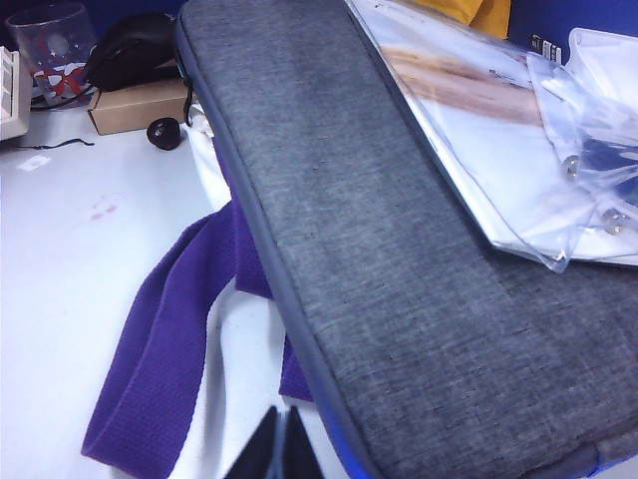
farther object (the point at (26, 381) | the point at (519, 253)) ... the point at (26, 381)
more remote of the point at (163, 107) and the point at (527, 272) ... the point at (163, 107)
